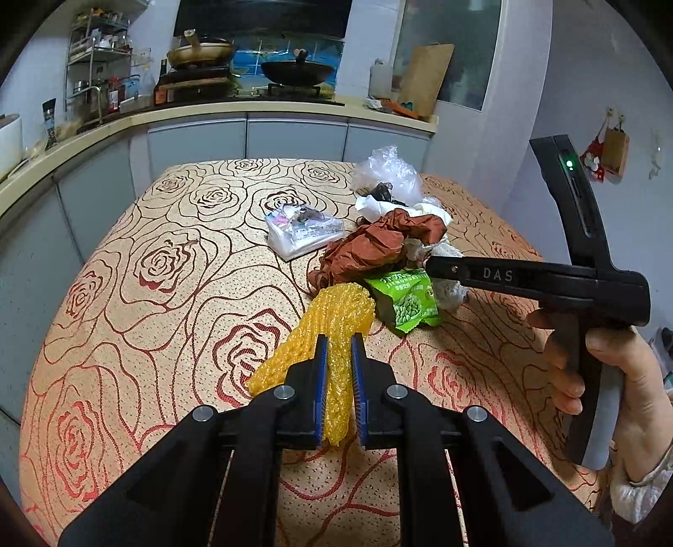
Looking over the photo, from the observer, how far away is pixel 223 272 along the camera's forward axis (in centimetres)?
20.9

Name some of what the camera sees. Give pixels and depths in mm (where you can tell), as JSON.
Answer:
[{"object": "metal spice rack", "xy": [97, 72]}, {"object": "table", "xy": [126, 269], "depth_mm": 189}, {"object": "green snack packet", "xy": [406, 301], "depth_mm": 186}, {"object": "crumpled brown bag", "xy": [370, 248], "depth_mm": 177}, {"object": "wok", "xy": [295, 72], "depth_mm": 753}, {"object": "brown paper bag", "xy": [427, 78], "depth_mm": 818}]

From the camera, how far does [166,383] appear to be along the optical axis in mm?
126

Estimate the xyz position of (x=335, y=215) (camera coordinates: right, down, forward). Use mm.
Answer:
(-2, -80, 315)

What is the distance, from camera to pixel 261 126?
2.427ft

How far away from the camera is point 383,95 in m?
1.134

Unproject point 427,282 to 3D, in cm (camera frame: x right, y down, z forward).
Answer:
(7.1, 0.2, 19.5)

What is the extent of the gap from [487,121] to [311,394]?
38.40 inches

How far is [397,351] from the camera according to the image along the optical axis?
175mm

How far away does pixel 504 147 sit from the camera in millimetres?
740

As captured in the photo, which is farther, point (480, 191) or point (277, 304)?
point (480, 191)

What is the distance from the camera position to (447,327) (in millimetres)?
199

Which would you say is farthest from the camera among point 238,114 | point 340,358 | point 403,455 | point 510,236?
point 238,114

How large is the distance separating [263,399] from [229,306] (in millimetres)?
128

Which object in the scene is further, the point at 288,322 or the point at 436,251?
the point at 436,251

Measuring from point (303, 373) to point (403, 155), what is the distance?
3.534 ft

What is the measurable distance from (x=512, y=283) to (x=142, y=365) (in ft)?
0.748

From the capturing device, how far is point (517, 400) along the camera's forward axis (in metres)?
0.148
